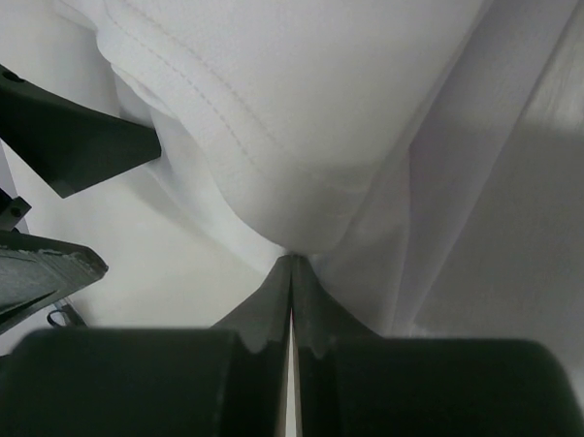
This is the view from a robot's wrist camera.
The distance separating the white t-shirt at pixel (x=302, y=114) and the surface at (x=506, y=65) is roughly 6.3 centimetres.
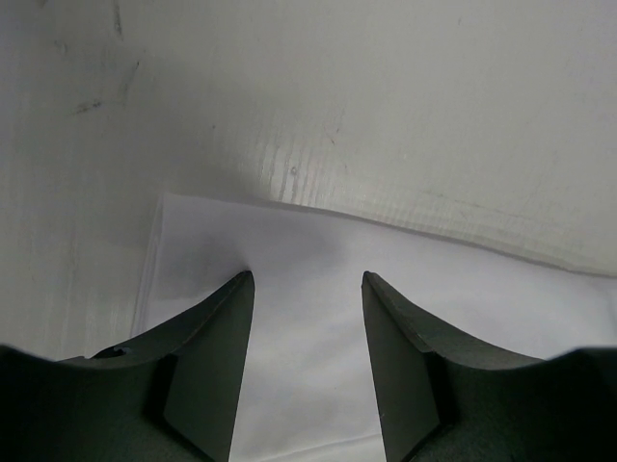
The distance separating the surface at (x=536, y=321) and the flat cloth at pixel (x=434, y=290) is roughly 9.5 centimetres.
